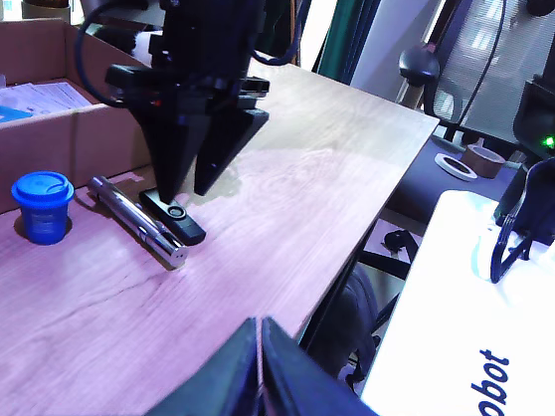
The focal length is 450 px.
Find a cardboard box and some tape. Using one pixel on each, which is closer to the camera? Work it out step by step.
Cardboard box: at (92, 140), depth ~ 35.6 cm
Tape: at (454, 167), depth ~ 124.4 cm
Compare the depths: 35.6 < 124.4
Closer to the camera: cardboard box
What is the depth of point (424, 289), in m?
0.371
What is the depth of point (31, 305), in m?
0.270
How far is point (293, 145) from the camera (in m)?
0.533
